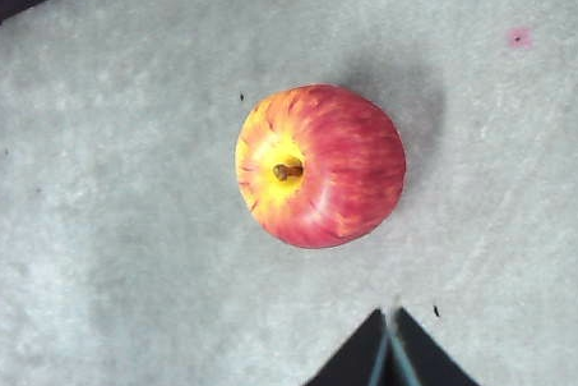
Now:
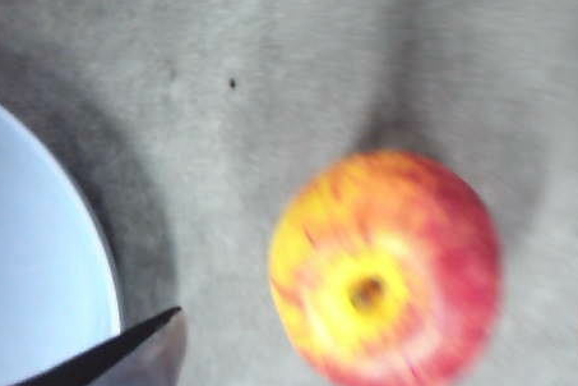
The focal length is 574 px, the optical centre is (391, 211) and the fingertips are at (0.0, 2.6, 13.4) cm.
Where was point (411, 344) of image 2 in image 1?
[314, 194]
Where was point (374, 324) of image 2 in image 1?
[291, 187]
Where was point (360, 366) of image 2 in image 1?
[287, 218]
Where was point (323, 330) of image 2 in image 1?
[263, 200]
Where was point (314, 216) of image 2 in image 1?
[246, 127]
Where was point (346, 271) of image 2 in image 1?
[270, 157]
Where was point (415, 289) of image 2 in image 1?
[306, 153]
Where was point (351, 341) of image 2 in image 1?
[280, 203]
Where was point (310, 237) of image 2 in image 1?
[247, 141]
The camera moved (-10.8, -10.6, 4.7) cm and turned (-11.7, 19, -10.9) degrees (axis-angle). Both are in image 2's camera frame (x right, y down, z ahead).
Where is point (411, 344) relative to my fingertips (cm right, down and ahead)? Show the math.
In image 1: (314, 194)
Lens distortion: small
Corrected for the turn = (314, 194) rotated by (11.7, -19, 10.9) degrees = (115, 29)
Shift in y = 29 - 344 = -315 px
Pixels from centre = 29 - 211 = -182 px
Depth = (focal length × move down - pixels from centre × move ahead) / shift = (574 × (-10.6) - (-182) × 4.7) / (-315) = (-6084.4 - (-855.4)) / (-315) = -5229 / (-315) = 16.6 cm
Right of the camera = (x - centre x) × depth / focal length = (411 - 391) × 16.6 / 574 = 0.6 cm
Down from the camera = (y - centre y) × depth / focal length = (344 - 211) × 16.6 / 574 = 3.8 cm
Offset = (right, down, depth) - fingertips = (0.6, 3.8, 16.6) - (0.0, 2.6, 13.4) = (0.6, 1.2, 3.2) cm
Between the fingers? no
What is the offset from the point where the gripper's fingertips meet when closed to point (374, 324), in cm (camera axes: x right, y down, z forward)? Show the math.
In image 1: (291, 187)
Lens distortion: small
Corrected for the turn = (291, 187) rotated by (11.7, -19, 10.9) degrees = (87, 14)
Shift in y = 14 - 324 = -310 px
Pixels from centre = 14 - 211 = -197 px
Depth = (focal length × move down - pixels from centre × move ahead) / shift = (574 × (-10.6) - (-197) × 4.7) / (-310) = (-6084.4 - (-925.9)) / (-310) = -5158.5 / (-310) = 16.6 cm
Right of the camera = (x - centre x) × depth / focal length = (374 - 391) × 16.6 / 574 = -0.5 cm
Down from the camera = (y - centre y) × depth / focal length = (324 - 211) × 16.6 / 574 = 3.3 cm
Offset = (right, down, depth) - fingertips = (-0.5, 3.3, 16.6) - (0.0, 2.6, 13.4) = (-0.5, 0.7, 3.2) cm
Between the fingers? no
